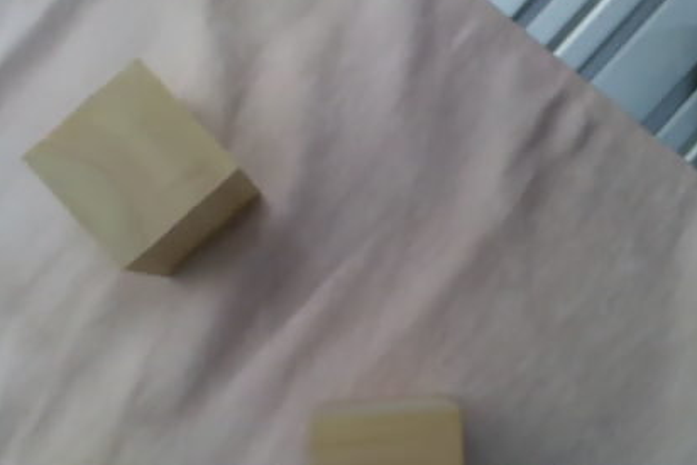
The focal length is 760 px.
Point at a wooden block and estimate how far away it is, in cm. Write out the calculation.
Position in the image: (131, 161)
Opposite edges: (80, 105), (202, 241)
Span in pixels = sqrt((202 - 80)**2 + (241 - 105)**2) = 183 px
Actual span ~ 7.3 cm
Depth = focal length * actual span / span in pixels = 760 * 7.3 / 183 = 30.3 cm
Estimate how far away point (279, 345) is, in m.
0.353
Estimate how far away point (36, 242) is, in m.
0.352
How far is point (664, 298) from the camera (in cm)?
35.8
